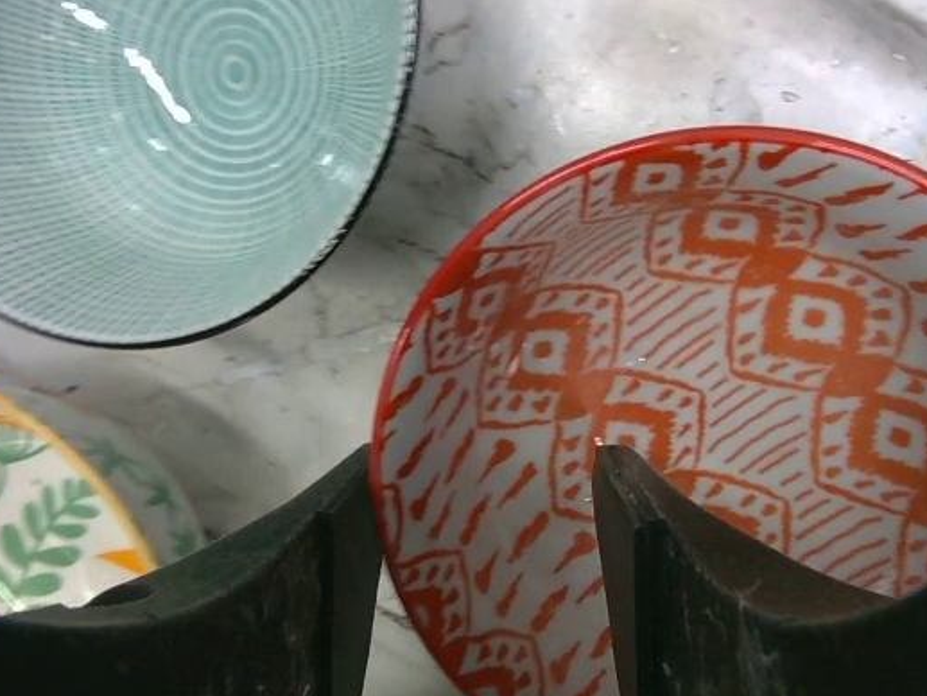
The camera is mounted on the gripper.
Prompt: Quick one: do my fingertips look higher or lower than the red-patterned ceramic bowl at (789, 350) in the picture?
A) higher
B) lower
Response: B) lower

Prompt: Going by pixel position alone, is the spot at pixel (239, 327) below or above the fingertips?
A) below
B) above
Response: B) above

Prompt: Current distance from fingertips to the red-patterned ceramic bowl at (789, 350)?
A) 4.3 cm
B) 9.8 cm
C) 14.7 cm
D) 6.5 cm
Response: D) 6.5 cm

